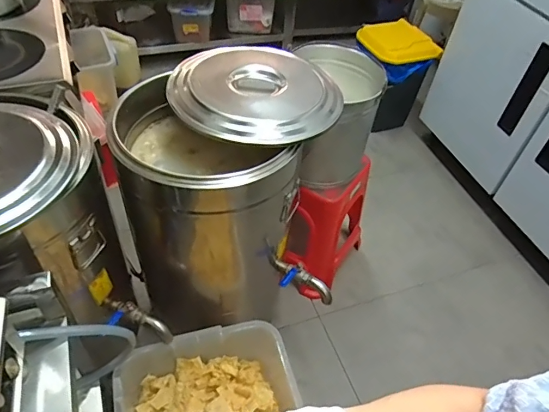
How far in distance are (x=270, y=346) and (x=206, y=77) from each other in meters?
0.71

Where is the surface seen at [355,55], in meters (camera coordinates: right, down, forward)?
(0.234, -0.431, 1.239)

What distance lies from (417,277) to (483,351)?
344mm

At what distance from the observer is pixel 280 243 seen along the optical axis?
117.7cm

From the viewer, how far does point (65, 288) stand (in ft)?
3.40

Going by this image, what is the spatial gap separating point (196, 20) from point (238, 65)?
4.954ft

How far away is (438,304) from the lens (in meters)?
1.60

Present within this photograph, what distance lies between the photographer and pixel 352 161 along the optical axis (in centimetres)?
130.9

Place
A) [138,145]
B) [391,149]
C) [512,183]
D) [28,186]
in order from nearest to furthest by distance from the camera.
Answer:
1. [28,186]
2. [138,145]
3. [512,183]
4. [391,149]

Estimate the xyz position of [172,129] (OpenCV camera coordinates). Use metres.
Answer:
(-0.265, -0.198, 1.120)

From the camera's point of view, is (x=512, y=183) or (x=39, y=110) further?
(x=512, y=183)

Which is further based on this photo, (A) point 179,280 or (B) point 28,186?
(A) point 179,280

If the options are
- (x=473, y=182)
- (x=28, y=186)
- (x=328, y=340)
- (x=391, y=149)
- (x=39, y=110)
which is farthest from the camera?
(x=391, y=149)

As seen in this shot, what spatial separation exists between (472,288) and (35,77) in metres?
1.61

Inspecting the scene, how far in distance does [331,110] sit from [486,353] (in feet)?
3.32

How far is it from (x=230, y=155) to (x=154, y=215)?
0.777 feet

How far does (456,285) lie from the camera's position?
1672 millimetres

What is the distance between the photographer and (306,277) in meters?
1.19

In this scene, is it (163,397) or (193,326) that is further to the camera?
(193,326)

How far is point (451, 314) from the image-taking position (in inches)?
62.19

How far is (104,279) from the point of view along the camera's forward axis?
1036mm

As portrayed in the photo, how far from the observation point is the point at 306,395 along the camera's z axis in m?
1.39

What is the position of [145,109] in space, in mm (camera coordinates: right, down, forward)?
(-313, -234, 1046)
